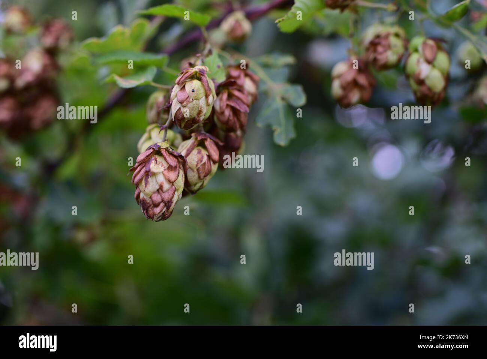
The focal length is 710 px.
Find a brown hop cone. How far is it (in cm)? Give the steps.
Pixel: (158, 181)
Edges: (155, 221), (162, 142)
Size in the image = sqrt((162 - 155)**2 + (221 - 142)**2) = 79 px
Real size ~ 3.3 cm
Distance = focal length * real size / size in the image = 710 * 3.3 / 79 = 29.7 cm
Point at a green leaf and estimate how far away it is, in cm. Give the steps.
Pixel: (134, 57)
Edges: (97, 57), (167, 59)
Size in the image = sqrt((167 - 97)**2 + (59 - 57)**2) = 70 px
Real size ~ 3.5 cm
Distance = focal length * real size / size in the image = 710 * 3.5 / 70 = 35.5 cm
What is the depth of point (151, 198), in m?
0.296
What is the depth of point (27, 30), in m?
0.463
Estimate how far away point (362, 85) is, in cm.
37.1
